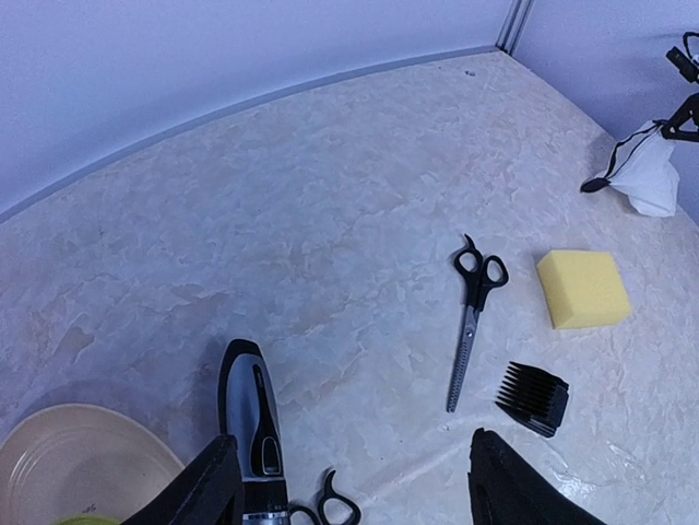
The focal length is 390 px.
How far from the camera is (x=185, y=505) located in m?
0.06

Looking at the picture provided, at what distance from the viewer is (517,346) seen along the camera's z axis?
30.6cm

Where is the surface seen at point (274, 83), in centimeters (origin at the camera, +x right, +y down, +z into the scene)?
(-10.2, -24.1, 47.5)

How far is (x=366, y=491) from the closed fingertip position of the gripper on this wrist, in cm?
17.6

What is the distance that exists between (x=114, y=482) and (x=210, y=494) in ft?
0.72

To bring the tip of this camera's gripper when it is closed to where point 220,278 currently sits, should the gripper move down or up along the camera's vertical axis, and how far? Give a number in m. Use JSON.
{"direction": "up", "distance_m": 0.038}

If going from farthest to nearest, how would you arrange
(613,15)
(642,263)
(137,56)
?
(613,15) > (642,263) > (137,56)

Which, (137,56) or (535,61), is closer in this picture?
(137,56)

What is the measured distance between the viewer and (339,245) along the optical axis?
341 millimetres

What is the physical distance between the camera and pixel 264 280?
31.4 centimetres

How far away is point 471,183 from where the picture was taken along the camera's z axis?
405 mm

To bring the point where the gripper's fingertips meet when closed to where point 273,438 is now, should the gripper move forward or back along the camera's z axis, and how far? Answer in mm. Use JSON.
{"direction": "forward", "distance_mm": 126}

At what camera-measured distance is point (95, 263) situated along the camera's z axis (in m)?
0.30

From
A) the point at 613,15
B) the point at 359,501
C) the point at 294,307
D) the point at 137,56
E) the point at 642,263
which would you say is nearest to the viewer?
the point at 359,501

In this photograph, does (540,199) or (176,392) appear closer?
(176,392)

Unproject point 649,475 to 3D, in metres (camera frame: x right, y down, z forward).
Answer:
(0.277, 0.196, 0.244)

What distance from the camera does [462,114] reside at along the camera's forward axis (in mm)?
478

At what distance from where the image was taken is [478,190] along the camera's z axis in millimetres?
400

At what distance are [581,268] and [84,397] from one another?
446mm

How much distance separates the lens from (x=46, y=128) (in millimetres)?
316

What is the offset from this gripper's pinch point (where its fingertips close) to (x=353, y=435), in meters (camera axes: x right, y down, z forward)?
(0.001, 0.071, 0.161)

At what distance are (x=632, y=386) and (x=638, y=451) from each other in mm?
64

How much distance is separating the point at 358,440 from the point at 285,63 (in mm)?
448

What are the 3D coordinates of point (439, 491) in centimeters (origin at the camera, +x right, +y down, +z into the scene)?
(6.3, 16.2, 23.8)

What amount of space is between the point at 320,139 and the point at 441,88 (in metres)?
0.22

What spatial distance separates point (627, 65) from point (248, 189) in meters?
0.66

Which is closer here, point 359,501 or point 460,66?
point 359,501
